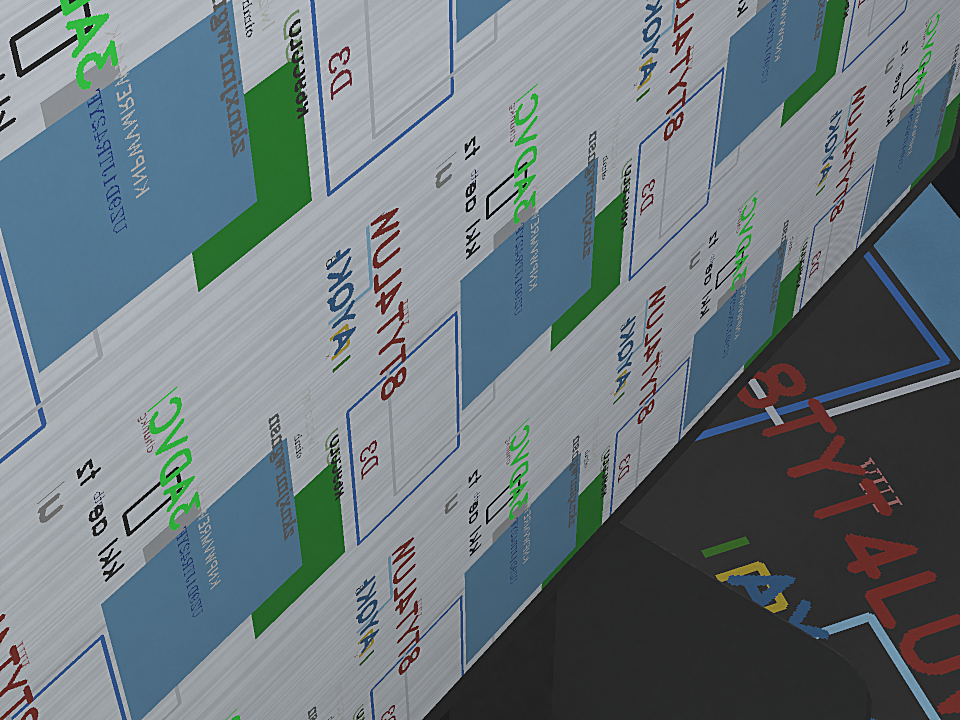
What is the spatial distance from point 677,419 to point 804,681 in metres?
0.130

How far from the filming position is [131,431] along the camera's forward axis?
0.335 metres

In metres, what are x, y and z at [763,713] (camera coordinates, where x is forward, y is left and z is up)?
(0.640, -0.098, -0.122)

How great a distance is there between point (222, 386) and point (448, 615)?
0.164 m

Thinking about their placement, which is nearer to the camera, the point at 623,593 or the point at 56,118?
the point at 56,118

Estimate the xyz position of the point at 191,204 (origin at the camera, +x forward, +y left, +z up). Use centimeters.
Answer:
(31.7, 4.9, 2.7)

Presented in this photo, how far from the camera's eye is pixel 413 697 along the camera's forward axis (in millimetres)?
505

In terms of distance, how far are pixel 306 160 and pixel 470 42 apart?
49mm

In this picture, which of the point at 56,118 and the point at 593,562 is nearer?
the point at 56,118

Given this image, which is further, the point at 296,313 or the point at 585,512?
the point at 585,512

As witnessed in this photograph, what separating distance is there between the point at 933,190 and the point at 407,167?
1.688 ft

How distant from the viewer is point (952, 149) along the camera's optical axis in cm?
68.7

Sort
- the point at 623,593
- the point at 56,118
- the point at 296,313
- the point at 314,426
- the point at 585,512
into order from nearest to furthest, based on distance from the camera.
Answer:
1. the point at 56,118
2. the point at 296,313
3. the point at 314,426
4. the point at 585,512
5. the point at 623,593

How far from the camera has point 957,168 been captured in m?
2.208

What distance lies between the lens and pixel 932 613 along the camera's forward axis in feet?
2.230

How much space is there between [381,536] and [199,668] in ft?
0.202

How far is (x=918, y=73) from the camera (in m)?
0.610

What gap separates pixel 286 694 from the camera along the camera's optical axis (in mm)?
439

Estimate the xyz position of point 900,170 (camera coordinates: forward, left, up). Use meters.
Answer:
(0.644, -0.146, 0.066)

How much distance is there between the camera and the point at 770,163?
0.537 m

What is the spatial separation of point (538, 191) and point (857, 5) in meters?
0.160

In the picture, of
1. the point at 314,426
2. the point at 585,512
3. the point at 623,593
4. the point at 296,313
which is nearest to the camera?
the point at 296,313

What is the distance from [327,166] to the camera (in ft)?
1.136
